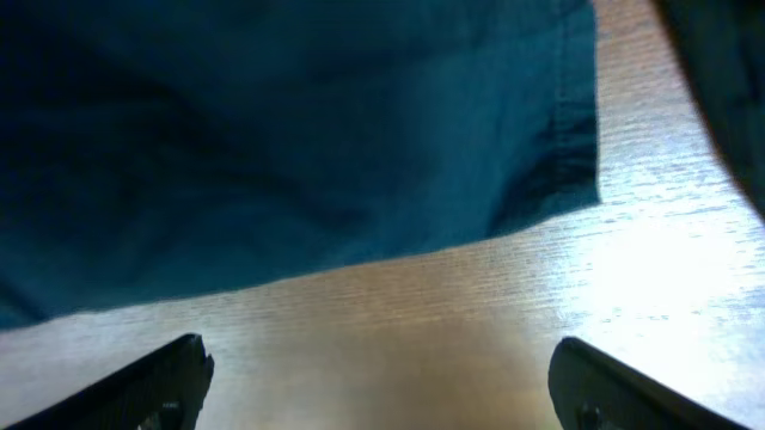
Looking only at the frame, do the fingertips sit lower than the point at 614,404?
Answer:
no
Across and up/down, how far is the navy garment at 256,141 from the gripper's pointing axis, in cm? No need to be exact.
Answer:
left 5 cm / up 3 cm
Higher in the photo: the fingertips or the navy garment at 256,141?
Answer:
the navy garment at 256,141
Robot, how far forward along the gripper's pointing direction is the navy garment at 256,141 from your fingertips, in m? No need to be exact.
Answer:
0.08 m
